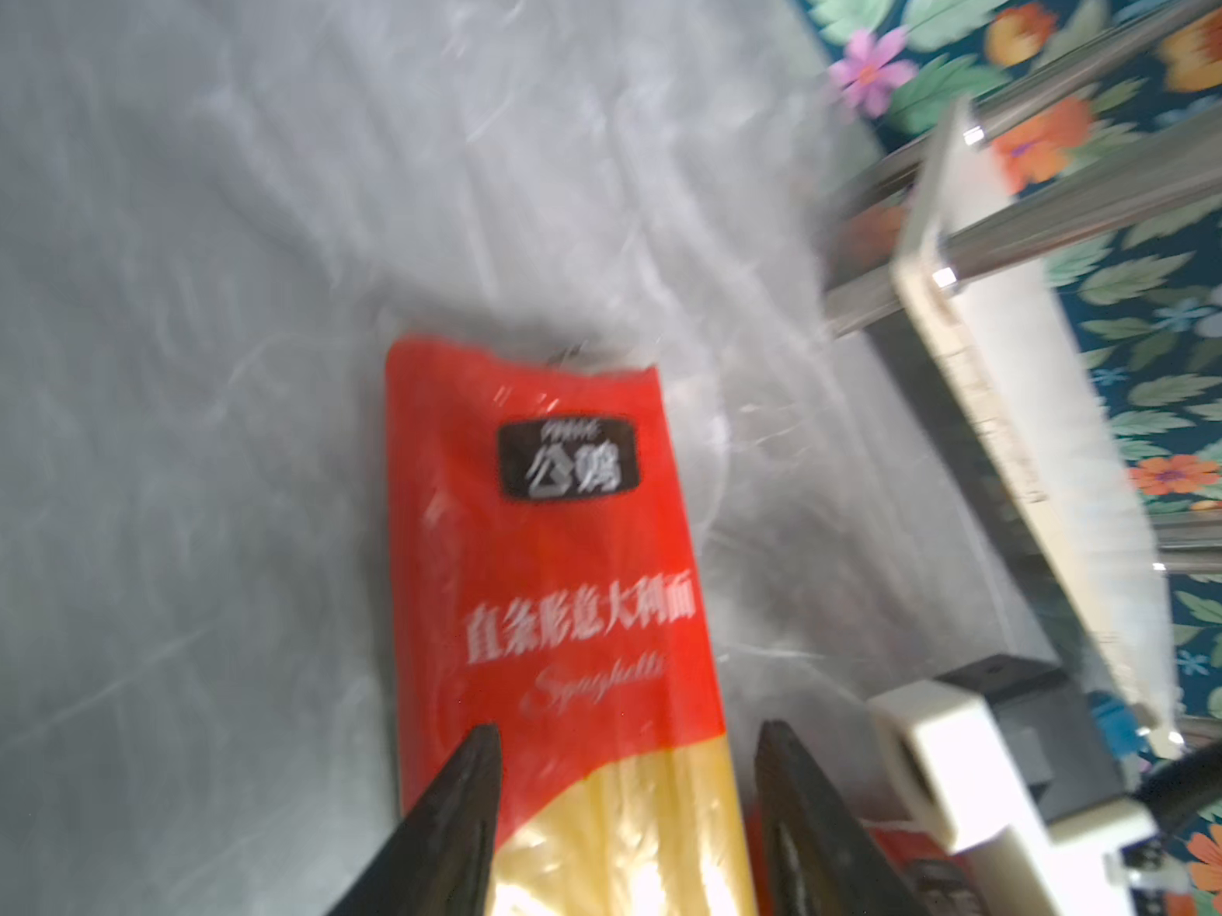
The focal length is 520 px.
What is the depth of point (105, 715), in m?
0.10
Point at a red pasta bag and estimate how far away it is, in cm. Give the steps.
Position in the image: (552, 639)
Edge pixels: (395, 634), (704, 621)
Span in the image = √((704 − 395)² + (634 − 621)²) = 309 px
Actual span ≈ 8.2 cm
Distance = focal length × actual span / span in the image = 520 × 8.2 / 309 = 13.8 cm
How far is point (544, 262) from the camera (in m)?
0.19
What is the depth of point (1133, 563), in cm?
45.0
